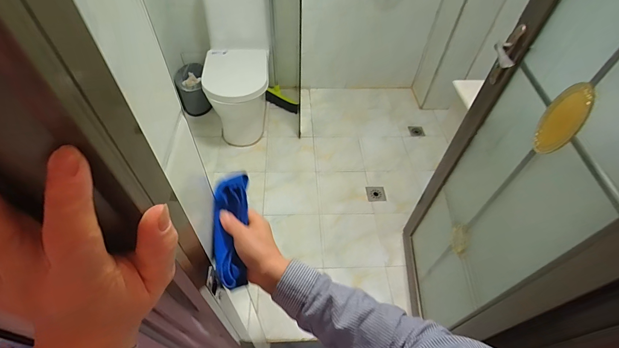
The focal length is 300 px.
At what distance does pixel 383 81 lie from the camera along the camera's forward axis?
7.172 feet

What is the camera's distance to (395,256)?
1391 millimetres

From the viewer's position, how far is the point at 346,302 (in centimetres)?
35.6

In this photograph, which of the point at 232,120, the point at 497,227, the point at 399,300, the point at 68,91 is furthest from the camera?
the point at 232,120

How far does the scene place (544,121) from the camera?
2.071 feet

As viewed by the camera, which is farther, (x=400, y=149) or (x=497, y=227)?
(x=400, y=149)

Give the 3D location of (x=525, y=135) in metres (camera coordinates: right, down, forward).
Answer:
(0.500, -0.089, 0.697)

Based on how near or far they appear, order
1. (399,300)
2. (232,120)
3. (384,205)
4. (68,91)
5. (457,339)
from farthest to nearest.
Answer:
(232,120)
(384,205)
(399,300)
(457,339)
(68,91)

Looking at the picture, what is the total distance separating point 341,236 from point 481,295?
2.242ft

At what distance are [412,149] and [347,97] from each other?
0.621 meters

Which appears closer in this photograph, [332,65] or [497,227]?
[497,227]

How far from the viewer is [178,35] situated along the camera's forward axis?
6.275 ft

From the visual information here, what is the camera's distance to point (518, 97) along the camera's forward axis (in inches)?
28.30

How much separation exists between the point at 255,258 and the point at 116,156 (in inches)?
10.06

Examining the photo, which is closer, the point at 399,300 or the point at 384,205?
the point at 399,300

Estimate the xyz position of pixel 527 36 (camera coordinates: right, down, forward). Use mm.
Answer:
(506, -319, 700)

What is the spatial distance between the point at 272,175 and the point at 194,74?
2.888 feet

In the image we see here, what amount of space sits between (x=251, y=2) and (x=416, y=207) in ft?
4.385

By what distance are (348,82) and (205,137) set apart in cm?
111.5

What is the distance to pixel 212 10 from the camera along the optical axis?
5.370 feet

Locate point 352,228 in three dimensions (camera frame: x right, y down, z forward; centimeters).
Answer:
(21.1, 26.5, 146.7)

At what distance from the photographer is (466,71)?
1.815m

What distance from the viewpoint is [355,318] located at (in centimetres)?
34.5
